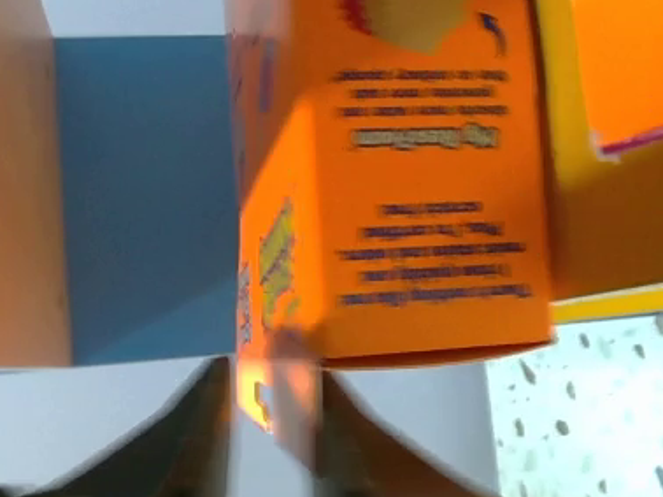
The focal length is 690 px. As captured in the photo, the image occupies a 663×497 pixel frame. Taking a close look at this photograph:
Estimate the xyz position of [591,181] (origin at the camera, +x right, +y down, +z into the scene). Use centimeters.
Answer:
(3.9, -1.0, 10.8)

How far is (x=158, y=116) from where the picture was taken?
413 millimetres

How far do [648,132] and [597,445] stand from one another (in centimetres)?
53.1

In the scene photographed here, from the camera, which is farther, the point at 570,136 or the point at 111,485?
the point at 570,136

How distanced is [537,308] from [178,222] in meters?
0.317

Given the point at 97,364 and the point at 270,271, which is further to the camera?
the point at 97,364

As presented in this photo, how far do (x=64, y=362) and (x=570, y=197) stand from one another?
31.2 centimetres

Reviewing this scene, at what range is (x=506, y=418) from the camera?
0.715 meters

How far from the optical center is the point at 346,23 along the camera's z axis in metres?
0.113

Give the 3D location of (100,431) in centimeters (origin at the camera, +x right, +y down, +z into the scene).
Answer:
(-23.8, 18.8, 68.5)

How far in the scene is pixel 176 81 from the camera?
1.380 ft

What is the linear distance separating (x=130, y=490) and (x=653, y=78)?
8.4 centimetres

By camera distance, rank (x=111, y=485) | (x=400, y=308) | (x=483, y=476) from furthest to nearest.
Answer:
(x=483, y=476) → (x=400, y=308) → (x=111, y=485)

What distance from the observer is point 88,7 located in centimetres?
56.7

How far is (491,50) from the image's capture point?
0.383ft

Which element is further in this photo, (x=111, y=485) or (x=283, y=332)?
(x=283, y=332)

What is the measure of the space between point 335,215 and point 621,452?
20.07 inches

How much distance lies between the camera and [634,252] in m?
0.102

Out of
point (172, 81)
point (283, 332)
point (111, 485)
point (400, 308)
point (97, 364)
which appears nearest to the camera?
point (111, 485)

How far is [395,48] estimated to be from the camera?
114 mm

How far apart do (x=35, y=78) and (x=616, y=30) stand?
0.992ft

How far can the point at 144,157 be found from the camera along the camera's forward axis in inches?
16.00

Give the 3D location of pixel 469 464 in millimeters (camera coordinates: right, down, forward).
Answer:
(151, 239, 764)
